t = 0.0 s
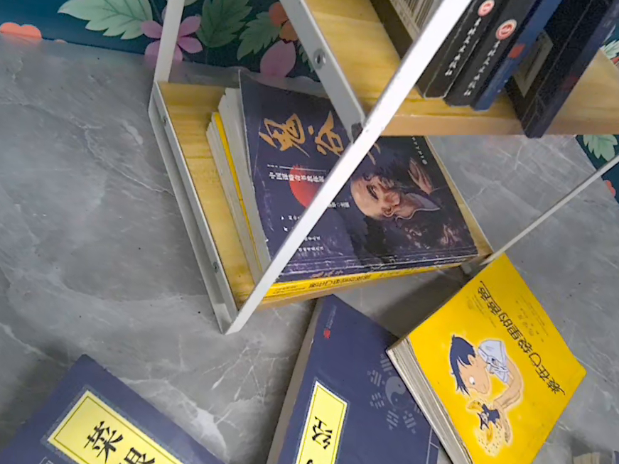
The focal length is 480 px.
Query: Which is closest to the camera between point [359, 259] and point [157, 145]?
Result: Looks like point [359, 259].
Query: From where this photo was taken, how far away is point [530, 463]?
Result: About 15.3 inches from the camera.
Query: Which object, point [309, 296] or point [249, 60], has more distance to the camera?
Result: Point [249, 60] is deeper.
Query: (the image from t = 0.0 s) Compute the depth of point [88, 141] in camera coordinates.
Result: It's roughly 15.0 inches from the lens.
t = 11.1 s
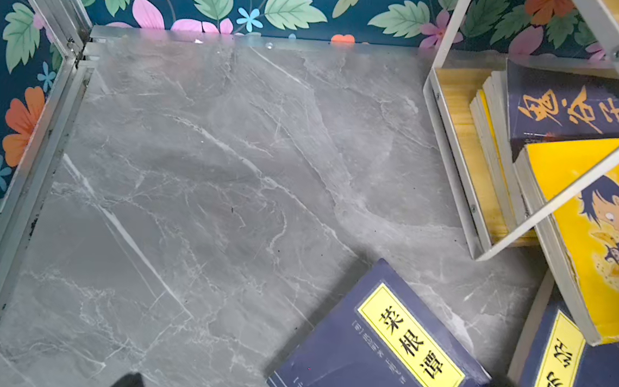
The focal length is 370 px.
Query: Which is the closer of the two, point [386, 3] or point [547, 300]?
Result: Point [547, 300] is nearer the lens.
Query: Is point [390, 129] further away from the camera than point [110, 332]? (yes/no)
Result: Yes
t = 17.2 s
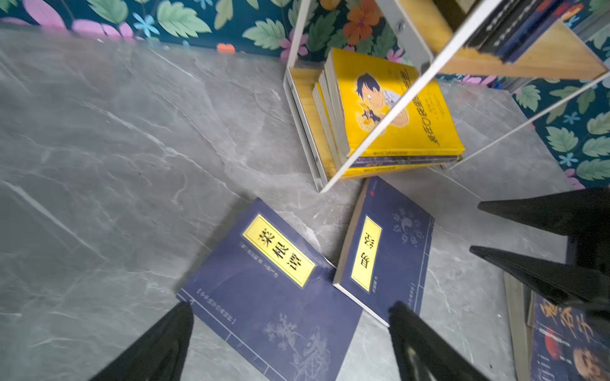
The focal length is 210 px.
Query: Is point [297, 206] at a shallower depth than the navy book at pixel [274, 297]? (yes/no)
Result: No
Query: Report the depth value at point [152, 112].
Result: About 11.7 inches.
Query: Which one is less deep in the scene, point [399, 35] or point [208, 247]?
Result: Should be point [399, 35].
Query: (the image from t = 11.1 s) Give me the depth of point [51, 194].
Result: The camera is 13.6 inches from point [51, 194].
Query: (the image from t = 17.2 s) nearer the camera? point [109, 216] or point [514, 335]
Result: Point [109, 216] is closer to the camera.
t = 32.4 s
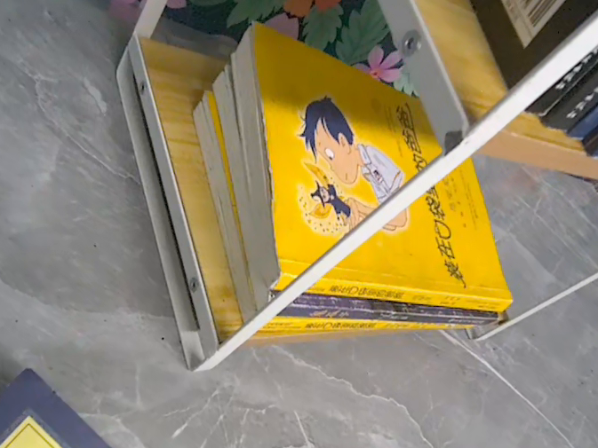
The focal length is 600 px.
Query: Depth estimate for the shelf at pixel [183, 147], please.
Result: It's 14.4 inches away.
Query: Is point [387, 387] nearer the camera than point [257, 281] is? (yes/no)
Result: No
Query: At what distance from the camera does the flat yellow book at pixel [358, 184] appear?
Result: Estimated at 14.8 inches.
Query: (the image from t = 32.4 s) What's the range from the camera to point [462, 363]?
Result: It's about 19.3 inches away.
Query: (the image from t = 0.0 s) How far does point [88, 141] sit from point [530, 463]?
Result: About 17.2 inches.
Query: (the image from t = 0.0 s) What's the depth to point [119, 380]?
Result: 10.6 inches or so.
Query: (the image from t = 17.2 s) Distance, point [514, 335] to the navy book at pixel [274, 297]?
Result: ~14.7 inches
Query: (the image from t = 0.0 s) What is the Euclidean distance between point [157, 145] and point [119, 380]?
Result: The distance is about 8.1 inches.
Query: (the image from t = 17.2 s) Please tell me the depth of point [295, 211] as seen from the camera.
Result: About 11.7 inches from the camera.
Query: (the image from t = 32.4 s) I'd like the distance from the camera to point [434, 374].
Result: Depth: 18.1 inches.
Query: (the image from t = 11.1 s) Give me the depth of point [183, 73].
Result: Depth: 16.8 inches.
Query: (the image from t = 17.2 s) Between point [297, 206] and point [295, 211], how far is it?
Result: About 0.3 inches.
